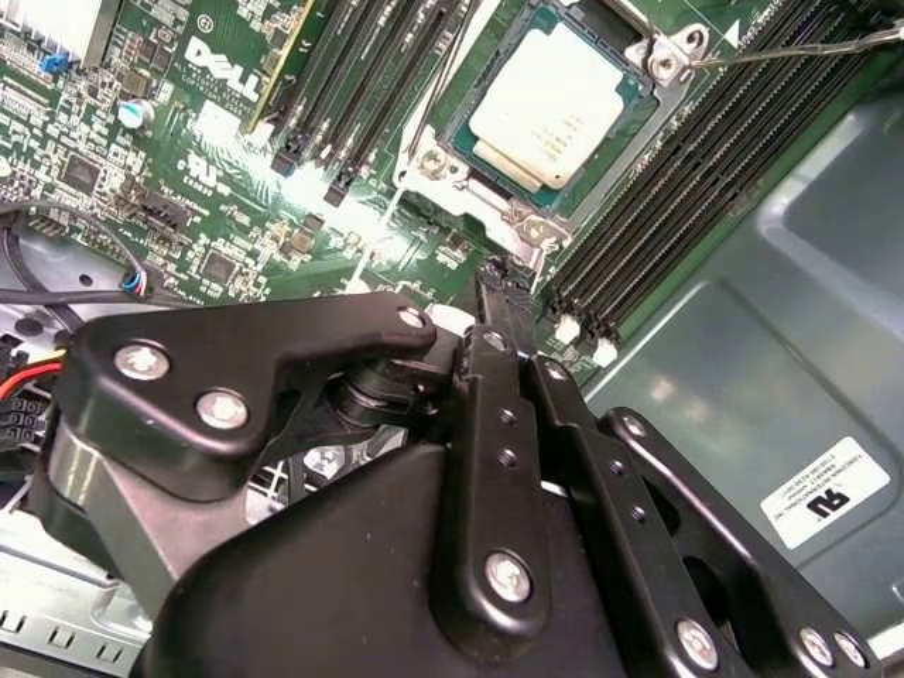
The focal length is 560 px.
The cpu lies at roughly 8in from the camera.
